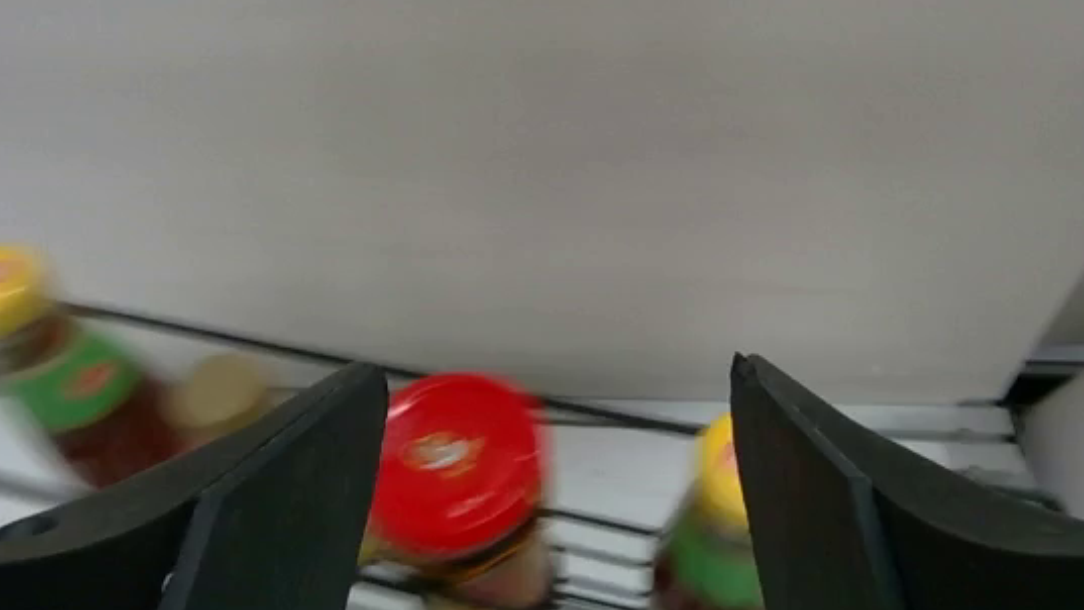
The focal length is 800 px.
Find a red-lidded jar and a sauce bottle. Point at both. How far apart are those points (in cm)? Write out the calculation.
Red-lidded jar: at (463, 453), depth: about 26.2 cm
Sauce bottle: at (81, 388), depth: about 27.9 cm
Gap across the image: about 13.9 cm
Depth gap = 27.9 - 26.2 = 1.7 cm
Total distance = sqrt(gap across the image^2 + depth gap^2) = sqrt(13.9^2 + 1.7^2) = 14.0 cm
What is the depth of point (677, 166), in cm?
42.9
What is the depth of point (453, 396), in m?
0.277
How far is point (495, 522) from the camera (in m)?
0.250
